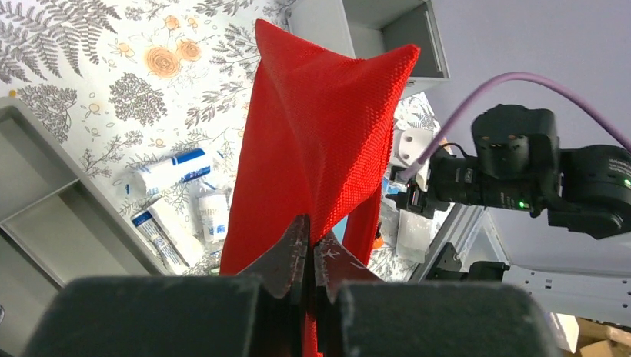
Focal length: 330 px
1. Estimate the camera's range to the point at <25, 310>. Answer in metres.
The point at <25, 310> sits about 0.293 m away.
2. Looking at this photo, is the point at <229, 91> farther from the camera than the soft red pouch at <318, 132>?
yes
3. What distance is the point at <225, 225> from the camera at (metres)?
Somewhere near 0.390 m.
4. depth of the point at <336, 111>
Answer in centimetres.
About 11.3 cm.
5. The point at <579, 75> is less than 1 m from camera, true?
yes
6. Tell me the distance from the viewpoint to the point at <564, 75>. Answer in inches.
24.3 in or so.
